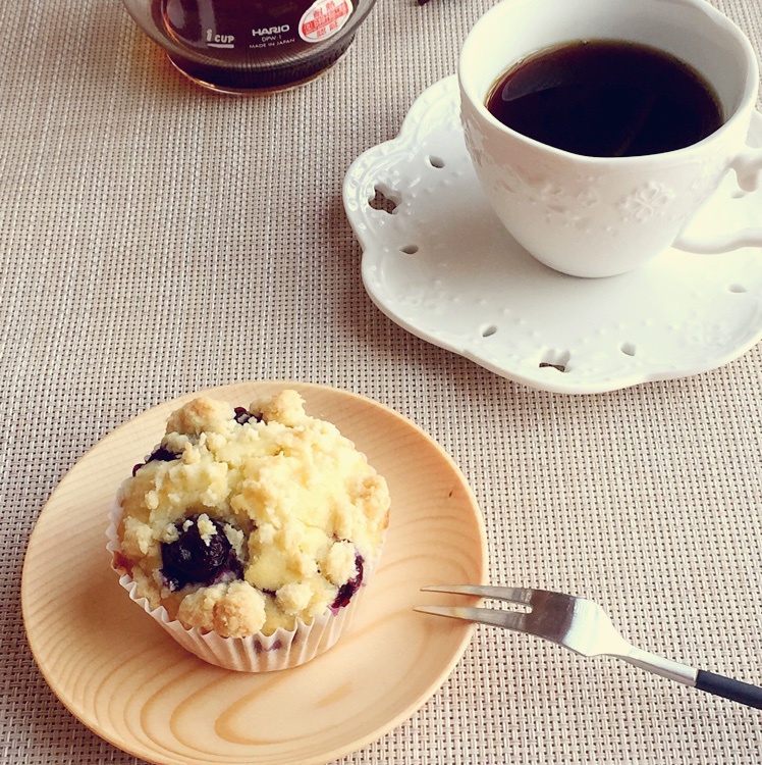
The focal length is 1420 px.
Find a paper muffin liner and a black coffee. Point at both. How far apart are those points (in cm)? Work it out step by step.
Paper muffin liner: at (253, 644), depth ≈ 34.7 cm
Black coffee: at (607, 99), depth ≈ 43.3 cm
Difference in the image plane ≈ 18.1 cm
Depth difference = 43.3 - 34.7 = 8.6 cm
Total distance = √(difference in the image plane² + depth difference²) = √(18.1² + 8.6²) = 20.0 cm
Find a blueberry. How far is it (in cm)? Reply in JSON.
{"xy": [199, 558], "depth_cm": 34.8}
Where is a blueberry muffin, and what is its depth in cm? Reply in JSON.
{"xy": [249, 522], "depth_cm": 35.4}
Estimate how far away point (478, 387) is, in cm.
42.8
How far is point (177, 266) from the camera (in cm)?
46.3
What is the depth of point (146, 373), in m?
0.436
